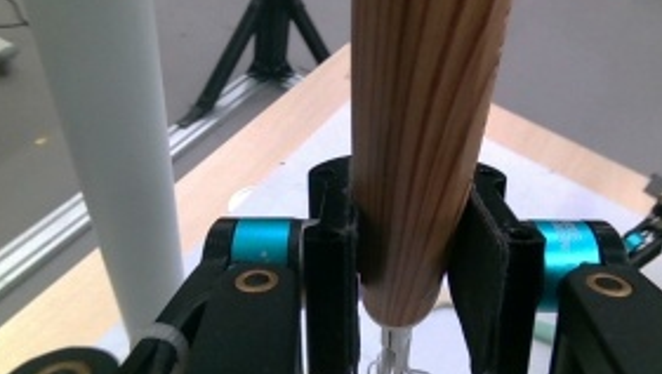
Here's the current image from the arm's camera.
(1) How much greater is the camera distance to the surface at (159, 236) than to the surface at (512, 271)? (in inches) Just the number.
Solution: 2.0
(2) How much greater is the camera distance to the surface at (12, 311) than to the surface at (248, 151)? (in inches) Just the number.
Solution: 19.0
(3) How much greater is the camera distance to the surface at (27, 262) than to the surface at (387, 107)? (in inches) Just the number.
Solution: 41.0
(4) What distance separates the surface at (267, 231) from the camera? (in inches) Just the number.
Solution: 3.4
